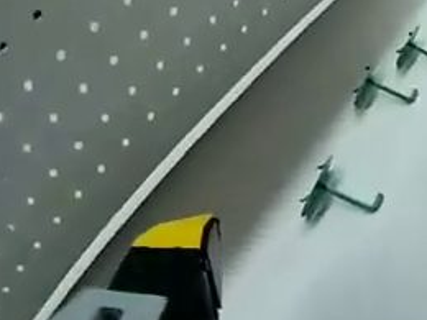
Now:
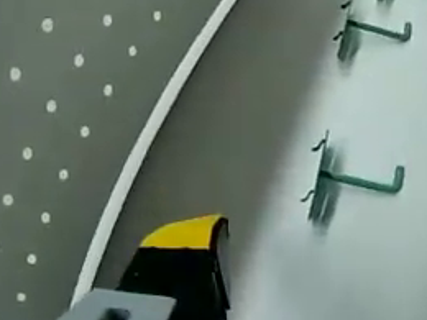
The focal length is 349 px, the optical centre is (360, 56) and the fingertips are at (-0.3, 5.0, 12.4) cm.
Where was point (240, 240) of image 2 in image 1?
[232, 245]
